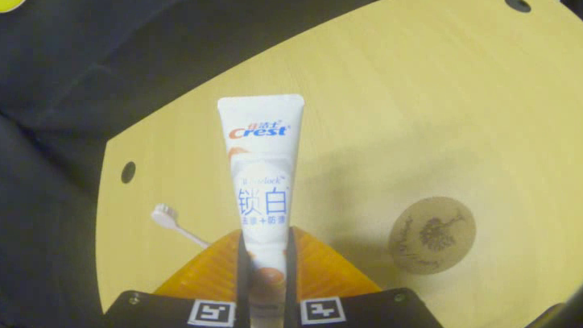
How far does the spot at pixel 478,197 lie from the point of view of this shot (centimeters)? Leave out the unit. 22.2
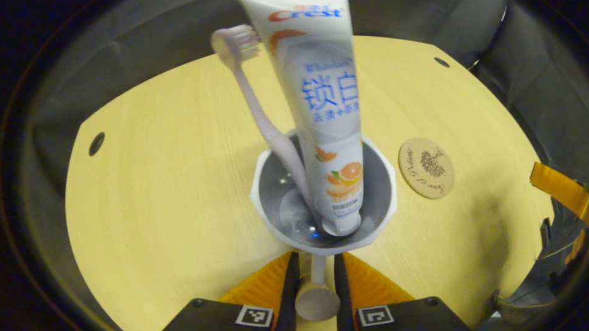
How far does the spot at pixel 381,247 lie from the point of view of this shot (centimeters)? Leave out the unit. 18.1
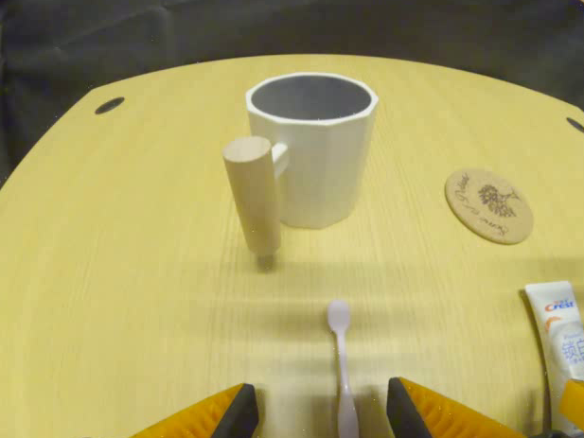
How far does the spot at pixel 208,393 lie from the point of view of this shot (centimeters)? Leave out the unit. 16.5
